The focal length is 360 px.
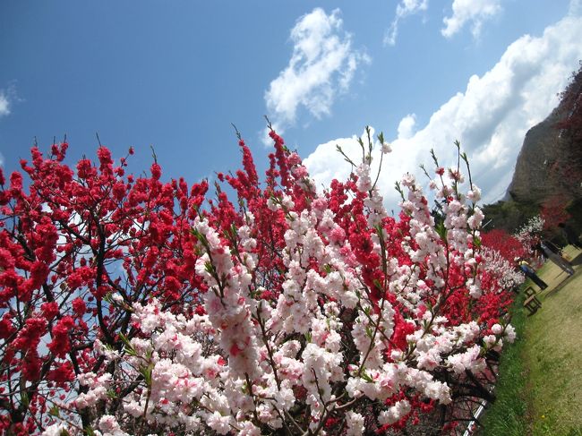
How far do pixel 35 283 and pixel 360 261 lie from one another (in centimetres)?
381

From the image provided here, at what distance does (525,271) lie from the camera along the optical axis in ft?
53.1

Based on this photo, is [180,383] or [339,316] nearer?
[180,383]

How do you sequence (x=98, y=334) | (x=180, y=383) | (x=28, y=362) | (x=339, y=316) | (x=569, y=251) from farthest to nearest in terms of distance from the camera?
(x=569, y=251) > (x=98, y=334) > (x=339, y=316) > (x=28, y=362) > (x=180, y=383)

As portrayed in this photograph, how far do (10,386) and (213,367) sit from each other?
4.20m

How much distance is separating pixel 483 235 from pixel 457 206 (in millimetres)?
33035

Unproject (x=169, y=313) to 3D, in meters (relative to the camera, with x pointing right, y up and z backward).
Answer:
(-1.27, -1.00, -3.81)

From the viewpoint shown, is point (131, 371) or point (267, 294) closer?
point (267, 294)

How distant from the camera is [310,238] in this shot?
425 centimetres

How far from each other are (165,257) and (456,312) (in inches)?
267

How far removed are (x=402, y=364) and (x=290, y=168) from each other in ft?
15.2

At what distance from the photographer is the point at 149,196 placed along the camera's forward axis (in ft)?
23.6

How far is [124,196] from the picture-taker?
723cm

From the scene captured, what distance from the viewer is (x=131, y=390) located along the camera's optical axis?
555cm

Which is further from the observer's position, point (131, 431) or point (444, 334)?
point (131, 431)

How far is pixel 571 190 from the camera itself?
2380cm

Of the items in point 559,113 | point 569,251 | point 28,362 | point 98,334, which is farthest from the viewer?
point 559,113

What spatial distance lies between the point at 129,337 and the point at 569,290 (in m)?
12.4

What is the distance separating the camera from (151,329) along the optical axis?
357 cm

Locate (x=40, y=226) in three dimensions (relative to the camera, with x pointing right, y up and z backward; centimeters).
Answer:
(-346, -12, -503)

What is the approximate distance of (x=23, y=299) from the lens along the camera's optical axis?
4.50 metres

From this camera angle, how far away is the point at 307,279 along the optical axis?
3748 millimetres

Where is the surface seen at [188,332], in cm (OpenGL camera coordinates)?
(-120, -134, -425)
